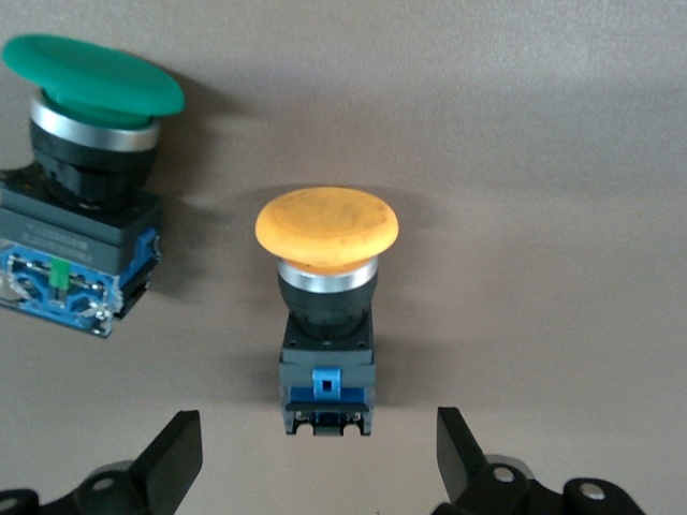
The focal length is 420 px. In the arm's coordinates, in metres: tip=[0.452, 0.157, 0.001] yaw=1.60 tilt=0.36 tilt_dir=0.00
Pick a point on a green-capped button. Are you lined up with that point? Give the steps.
Green-capped button: at (79, 204)
Going straight down, the gripper lands at: (322, 398)
Error right in the picture: about -0.059 m
Error up in the picture: about 0.095 m
Picture right, in the arm's axes = (cos(yaw), sin(yaw)) = (cos(1.60), sin(1.60)) = (-0.029, 1.000)
Picture up, in the arm's axes = (-sin(yaw), cos(yaw)) = (-1.000, -0.029)
Move = error right * picture right + error up * picture up = -0.059 * (-0.029, 1.000) + 0.095 * (-1.000, -0.029) = (-0.093, -0.062) m
Target = tip + move = (0.452, 0.157) + (-0.093, -0.062) = (0.359, 0.095) m
Length of the move = sqrt((-0.093)^2 + (-0.062)^2) = 0.112 m
Lined up (within 0.02 m)? 0.112 >= 0.02, so no
